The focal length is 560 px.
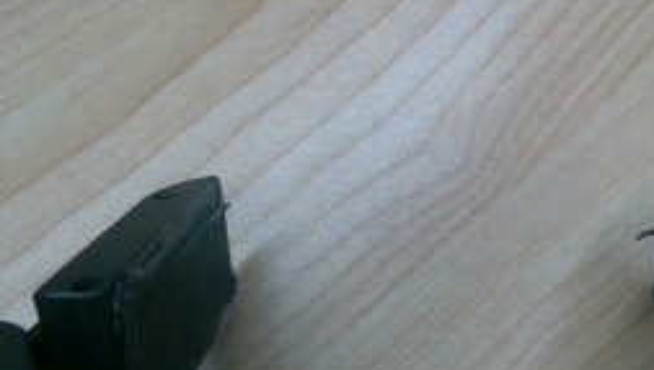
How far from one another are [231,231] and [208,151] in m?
0.019

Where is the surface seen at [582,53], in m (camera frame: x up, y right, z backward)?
(0.030, 0.057, -0.120)

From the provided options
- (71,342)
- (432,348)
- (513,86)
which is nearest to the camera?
(71,342)

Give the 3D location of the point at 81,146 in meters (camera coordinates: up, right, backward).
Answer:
(0.008, -0.050, -0.122)

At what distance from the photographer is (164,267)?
0.072 metres

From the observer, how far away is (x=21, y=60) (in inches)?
5.31

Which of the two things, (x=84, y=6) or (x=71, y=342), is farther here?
(x=84, y=6)

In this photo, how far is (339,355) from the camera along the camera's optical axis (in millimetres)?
96

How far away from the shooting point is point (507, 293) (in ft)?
0.320

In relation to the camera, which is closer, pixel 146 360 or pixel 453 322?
pixel 146 360

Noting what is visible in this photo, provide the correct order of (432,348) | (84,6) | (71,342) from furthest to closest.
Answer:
1. (84,6)
2. (432,348)
3. (71,342)

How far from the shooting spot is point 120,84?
129 millimetres

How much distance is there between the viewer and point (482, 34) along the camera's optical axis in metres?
0.125

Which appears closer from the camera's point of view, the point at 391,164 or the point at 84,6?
the point at 391,164

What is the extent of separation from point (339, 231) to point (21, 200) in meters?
0.063

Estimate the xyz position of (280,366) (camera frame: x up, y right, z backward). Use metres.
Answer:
(-0.031, -0.008, -0.097)

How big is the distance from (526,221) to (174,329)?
0.066m

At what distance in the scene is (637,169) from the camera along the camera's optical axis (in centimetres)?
10.6

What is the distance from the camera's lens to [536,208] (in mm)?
105

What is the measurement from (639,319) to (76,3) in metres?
0.141

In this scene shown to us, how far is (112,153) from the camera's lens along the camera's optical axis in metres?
0.121

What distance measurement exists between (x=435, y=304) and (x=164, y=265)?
0.159 feet
